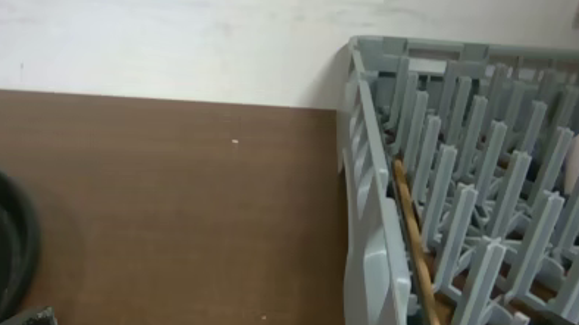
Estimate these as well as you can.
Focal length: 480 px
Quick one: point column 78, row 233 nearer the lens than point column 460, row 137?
yes
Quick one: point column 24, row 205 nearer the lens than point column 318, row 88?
yes
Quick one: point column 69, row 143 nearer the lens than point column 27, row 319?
no
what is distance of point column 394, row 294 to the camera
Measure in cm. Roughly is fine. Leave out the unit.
20
